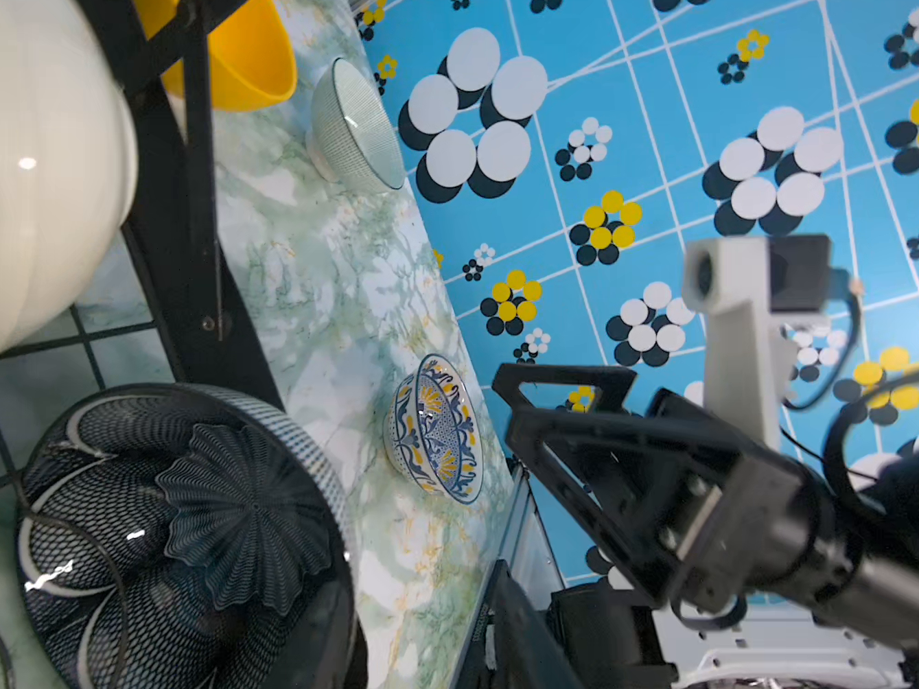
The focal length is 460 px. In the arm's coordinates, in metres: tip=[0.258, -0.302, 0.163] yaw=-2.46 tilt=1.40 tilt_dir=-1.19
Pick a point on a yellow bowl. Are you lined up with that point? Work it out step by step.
Yellow bowl: pixel (250, 38)
Going straight down, the gripper lands at: (19, 680)
Error right in the picture ≈ -0.062 m, after correcting for the viewing angle (in raw pixels, the point is right of the landing spot)
Error up in the picture ≈ 0.339 m
Picture right, in the arm's axes = (cos(yaw), sin(yaw)) = (cos(-2.46), sin(-2.46)) = (-0.777, -0.630)
Picture up, in the arm's axes = (-sin(yaw), cos(yaw)) = (0.630, -0.777)
Move = error right * picture right + error up * picture up = -0.062 * (-0.777, -0.630) + 0.339 * (0.630, -0.777) = (0.262, -0.224) m
New position = tip + move = (0.258, -0.302) + (0.262, -0.224) = (0.520, -0.526) m
Length of the move = sqrt(0.262^2 + (-0.224)^2) = 0.345 m
Lined up (within 0.02 m)? 0.345 >= 0.02, so no
